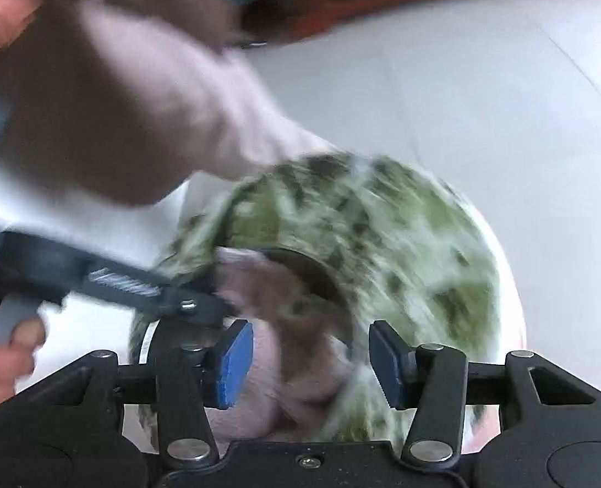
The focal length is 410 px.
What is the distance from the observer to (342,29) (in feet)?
4.59

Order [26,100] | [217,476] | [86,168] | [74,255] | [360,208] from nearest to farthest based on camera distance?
[217,476] → [74,255] → [360,208] → [26,100] → [86,168]

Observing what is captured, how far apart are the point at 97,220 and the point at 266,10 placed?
120.8cm

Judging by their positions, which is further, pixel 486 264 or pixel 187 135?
pixel 187 135

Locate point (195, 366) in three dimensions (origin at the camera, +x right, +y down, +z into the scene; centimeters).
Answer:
(-2.4, 2.8, 9.1)

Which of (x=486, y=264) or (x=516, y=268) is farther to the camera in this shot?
(x=516, y=268)

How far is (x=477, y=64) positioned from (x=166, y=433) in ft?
4.15

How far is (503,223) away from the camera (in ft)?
2.53

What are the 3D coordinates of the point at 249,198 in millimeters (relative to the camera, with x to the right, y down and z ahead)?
(-45, -40, 358)

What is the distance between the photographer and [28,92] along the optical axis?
0.46 metres

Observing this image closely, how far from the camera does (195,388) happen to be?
78mm

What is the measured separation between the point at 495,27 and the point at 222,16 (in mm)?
966

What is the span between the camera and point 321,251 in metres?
0.30

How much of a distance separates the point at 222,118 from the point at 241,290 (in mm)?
443

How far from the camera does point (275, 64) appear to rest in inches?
55.99

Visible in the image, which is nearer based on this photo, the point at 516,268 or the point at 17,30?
the point at 17,30

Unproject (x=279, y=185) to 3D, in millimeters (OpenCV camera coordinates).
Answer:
(-18, -50, 353)

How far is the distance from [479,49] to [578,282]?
0.81 meters

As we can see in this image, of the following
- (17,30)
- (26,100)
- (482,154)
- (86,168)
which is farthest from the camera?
(482,154)

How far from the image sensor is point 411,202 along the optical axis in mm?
295

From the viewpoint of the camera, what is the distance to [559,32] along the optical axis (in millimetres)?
1012

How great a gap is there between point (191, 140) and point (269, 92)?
2.624 ft

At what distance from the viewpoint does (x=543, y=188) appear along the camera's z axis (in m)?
0.78
